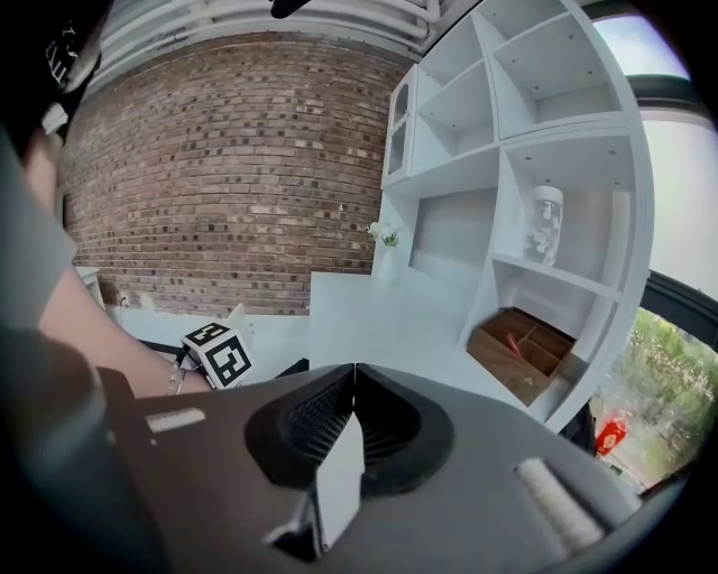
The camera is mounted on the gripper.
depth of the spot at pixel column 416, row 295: 29.5 inches.
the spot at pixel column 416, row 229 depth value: 40.0 inches.
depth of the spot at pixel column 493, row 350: 11.0 inches.
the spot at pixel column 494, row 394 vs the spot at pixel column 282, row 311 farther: The spot at pixel column 282, row 311.
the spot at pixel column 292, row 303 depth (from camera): 41.6 inches.
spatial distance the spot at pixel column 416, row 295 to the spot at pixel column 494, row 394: 21.3 inches.
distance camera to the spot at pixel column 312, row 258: 39.4 inches.
